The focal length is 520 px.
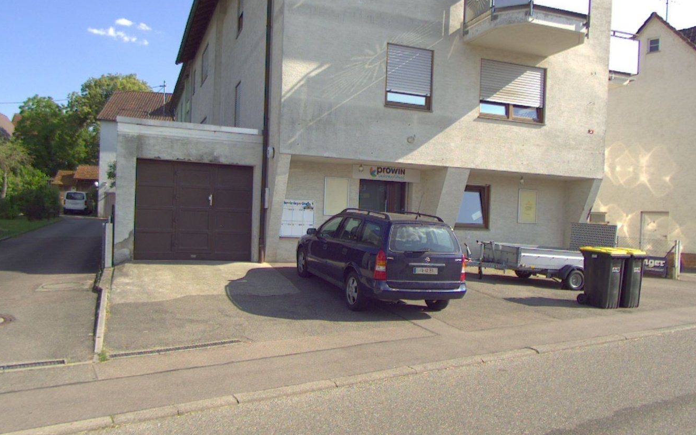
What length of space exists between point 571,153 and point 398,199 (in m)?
4.59

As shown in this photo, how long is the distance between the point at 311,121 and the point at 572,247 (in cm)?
675

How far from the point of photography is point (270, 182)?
11.1 m

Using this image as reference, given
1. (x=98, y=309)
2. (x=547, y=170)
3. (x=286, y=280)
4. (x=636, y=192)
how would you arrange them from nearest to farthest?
(x=98, y=309) → (x=286, y=280) → (x=547, y=170) → (x=636, y=192)

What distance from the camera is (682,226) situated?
22492mm

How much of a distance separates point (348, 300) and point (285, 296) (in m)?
1.11

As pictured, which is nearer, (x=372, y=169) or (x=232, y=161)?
(x=232, y=161)

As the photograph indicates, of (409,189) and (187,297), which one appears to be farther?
(409,189)

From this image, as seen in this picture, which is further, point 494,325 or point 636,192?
point 636,192

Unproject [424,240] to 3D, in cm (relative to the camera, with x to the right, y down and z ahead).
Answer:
(125, 37, 871)

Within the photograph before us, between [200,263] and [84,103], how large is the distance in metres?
62.0

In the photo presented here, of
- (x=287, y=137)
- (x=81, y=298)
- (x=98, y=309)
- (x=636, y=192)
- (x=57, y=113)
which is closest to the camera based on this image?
(x=98, y=309)

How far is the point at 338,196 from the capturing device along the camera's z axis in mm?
12465

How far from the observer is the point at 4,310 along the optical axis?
637cm

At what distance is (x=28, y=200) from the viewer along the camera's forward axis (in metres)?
26.3

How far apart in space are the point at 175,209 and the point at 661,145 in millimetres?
20812

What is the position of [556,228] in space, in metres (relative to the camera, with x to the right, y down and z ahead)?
(5.83, 0.30, 15.13)

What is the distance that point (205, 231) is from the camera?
11.4m

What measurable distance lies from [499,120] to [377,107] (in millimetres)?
3280

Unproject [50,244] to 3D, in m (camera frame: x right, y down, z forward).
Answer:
(-8.65, 0.77, 14.36)

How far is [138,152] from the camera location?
10.7 meters

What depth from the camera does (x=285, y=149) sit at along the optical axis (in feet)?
35.6

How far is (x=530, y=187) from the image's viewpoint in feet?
48.4
